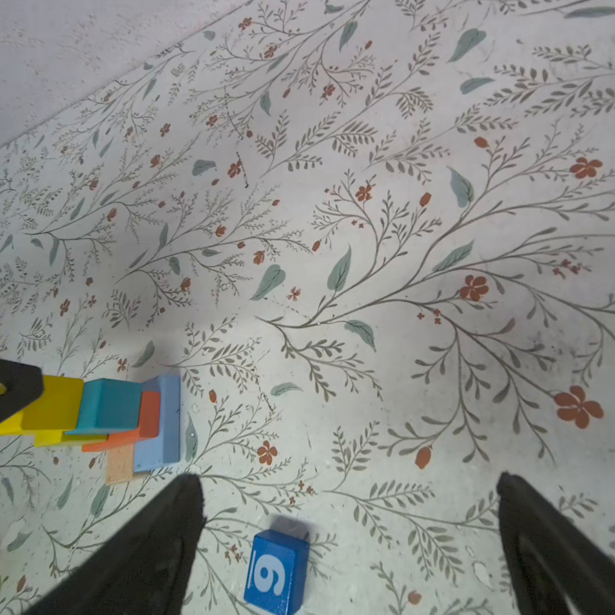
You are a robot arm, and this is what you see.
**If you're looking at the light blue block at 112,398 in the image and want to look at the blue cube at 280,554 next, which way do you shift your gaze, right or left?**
Right

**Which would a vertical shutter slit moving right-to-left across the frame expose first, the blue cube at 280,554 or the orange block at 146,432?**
The blue cube

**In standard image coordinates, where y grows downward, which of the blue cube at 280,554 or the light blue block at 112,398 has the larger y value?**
The blue cube

